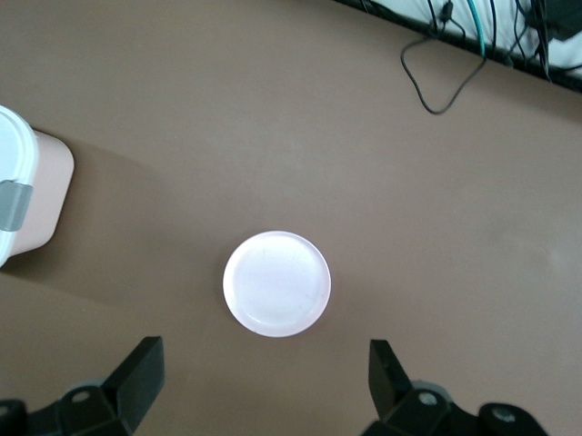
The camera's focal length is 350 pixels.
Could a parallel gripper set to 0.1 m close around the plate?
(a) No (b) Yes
a
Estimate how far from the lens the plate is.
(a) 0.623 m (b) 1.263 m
a
